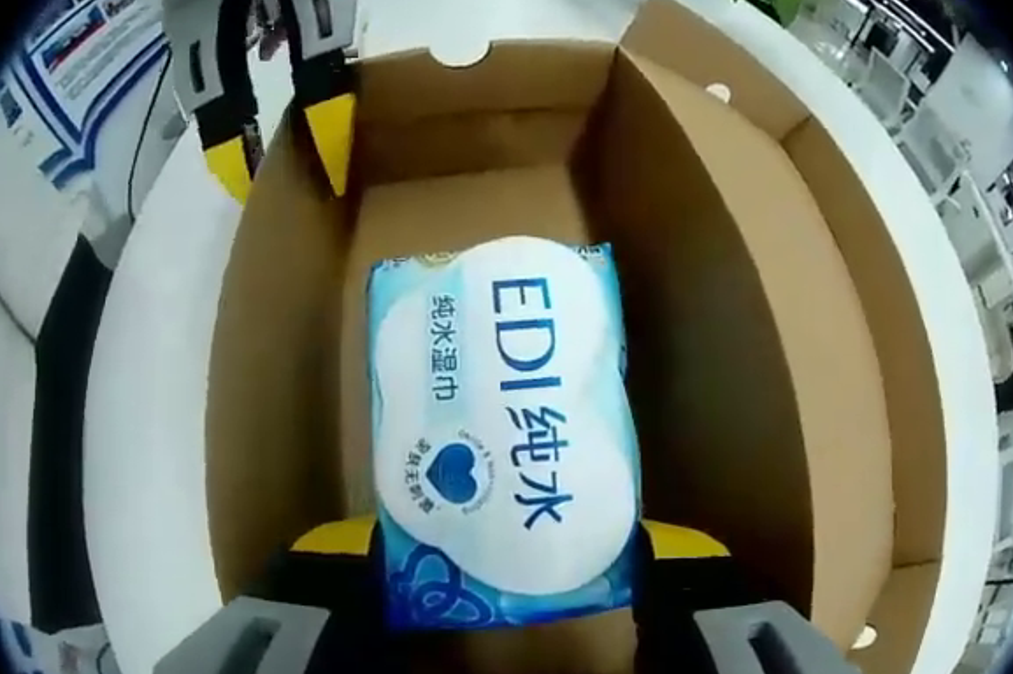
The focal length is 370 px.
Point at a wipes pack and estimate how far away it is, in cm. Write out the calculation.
Location: (502, 430)
Endpoints: (373, 444), (630, 420)
Apparent span = √((630 - 373)² + (444 - 420)²) = 258 px
Physical span ≈ 7.5 cm
Distance = focal length · physical span / apparent span = 370 · 7.5 / 258 = 10.8 cm
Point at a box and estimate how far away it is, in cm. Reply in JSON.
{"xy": [783, 388], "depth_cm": 7.8}
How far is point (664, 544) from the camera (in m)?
0.08
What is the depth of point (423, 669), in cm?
12.5
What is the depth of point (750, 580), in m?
0.06
